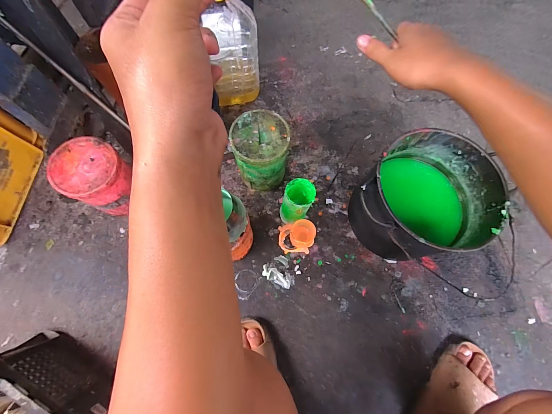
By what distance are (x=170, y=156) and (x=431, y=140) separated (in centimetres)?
59.2

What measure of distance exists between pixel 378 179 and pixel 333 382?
0.472m

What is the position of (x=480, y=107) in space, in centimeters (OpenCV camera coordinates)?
(21.1, -10.3, 27.0)

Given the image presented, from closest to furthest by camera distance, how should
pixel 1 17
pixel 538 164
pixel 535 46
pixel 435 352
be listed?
pixel 538 164
pixel 1 17
pixel 435 352
pixel 535 46

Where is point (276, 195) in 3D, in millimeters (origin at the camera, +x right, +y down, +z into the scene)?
(3, -31, 715)

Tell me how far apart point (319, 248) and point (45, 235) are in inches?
27.17

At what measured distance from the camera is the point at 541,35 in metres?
0.907

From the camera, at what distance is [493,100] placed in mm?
259

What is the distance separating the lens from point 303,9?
941 millimetres

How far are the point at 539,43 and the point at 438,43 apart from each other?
101.3cm

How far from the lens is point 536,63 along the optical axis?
0.863 m

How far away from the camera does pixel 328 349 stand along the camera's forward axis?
0.615 metres

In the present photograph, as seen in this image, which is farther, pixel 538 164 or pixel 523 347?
pixel 523 347

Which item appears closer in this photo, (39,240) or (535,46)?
(39,240)

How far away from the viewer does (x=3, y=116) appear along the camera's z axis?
0.626 metres

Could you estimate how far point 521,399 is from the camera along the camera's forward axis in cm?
32.8

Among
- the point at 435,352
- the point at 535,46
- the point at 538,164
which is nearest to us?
the point at 538,164

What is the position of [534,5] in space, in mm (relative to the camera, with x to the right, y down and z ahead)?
(935, -729, 948)

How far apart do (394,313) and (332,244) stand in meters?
0.217

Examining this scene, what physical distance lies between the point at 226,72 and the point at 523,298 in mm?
936

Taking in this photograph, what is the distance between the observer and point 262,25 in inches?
35.76

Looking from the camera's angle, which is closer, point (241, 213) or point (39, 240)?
point (241, 213)

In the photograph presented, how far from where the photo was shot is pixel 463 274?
665 mm
